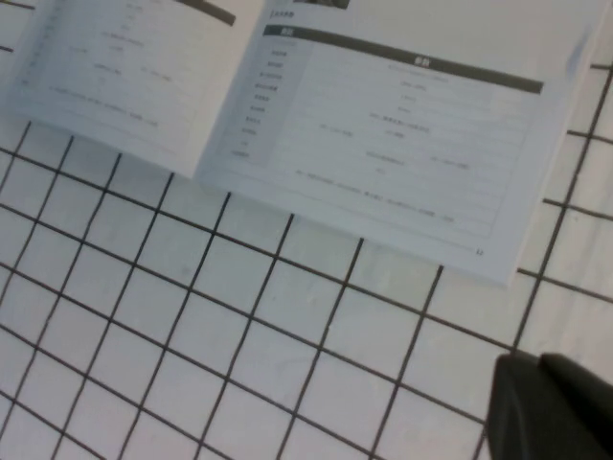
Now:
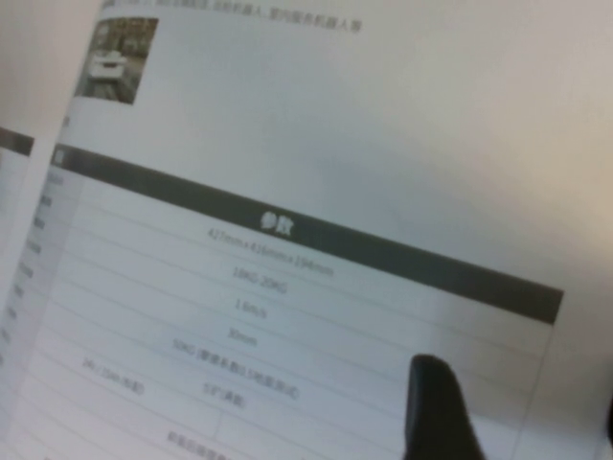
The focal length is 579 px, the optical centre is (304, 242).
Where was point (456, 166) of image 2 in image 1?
[495, 35]
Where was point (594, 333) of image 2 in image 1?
[553, 105]
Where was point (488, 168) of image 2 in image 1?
[510, 37]
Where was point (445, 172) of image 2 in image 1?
[490, 38]
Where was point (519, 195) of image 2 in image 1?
[523, 49]
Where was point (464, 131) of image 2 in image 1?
[499, 21]
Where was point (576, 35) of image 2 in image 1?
out of view
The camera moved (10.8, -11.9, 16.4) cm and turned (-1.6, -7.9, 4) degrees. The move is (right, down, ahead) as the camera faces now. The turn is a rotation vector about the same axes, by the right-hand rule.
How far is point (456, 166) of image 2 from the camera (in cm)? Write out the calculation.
Match in image 1: (495, 35)
Lens distortion: small
With the camera's turn undone = (495, 35) rotated by (1.6, 7.9, -4) degrees = (574, -12)
Shift in y = -12 - 166 = -178 px
Pixels from centre = -12 - 242 = -254 px
Depth = (focal length · move down - pixels from centre · move ahead) / shift = (579 · (-11.9) - (-254) · 16.4) / (-178) = (-6890.1 - (-4165.6)) / (-178) = -2724.5 / (-178) = 15.3 cm
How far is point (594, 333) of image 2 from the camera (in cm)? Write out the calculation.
Match in image 1: (553, 105)
Lens distortion: small
With the camera's turn undone = (553, 105) rotated by (1.6, 7.9, -4) degrees = (645, 56)
Shift in y = 56 - 333 = -277 px
Pixels from centre = 56 - 242 = -186 px
Depth = (focal length · move down - pixels from centre · move ahead) / shift = (579 · (-11.9) - (-186) · 16.4) / (-277) = (-6890.1 - (-3050.4)) / (-277) = -3839.7 / (-277) = 13.9 cm
